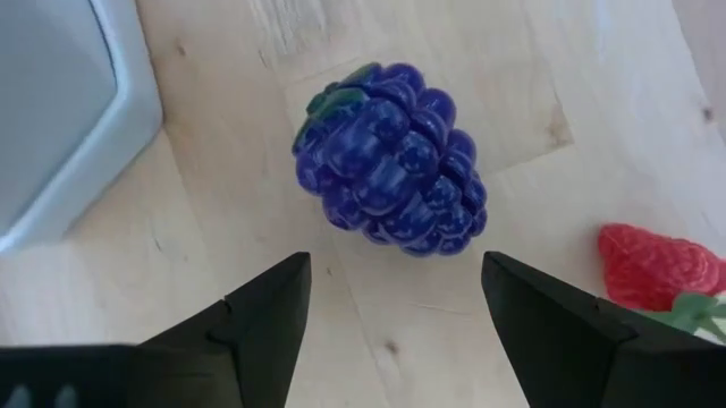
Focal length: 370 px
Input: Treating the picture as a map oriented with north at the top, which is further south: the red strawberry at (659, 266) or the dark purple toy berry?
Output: the red strawberry
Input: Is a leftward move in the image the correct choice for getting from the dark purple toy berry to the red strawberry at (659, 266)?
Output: no
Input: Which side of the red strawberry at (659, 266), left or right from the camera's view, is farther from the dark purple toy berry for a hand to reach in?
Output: right
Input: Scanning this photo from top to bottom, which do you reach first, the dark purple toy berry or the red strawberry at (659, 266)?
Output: the dark purple toy berry
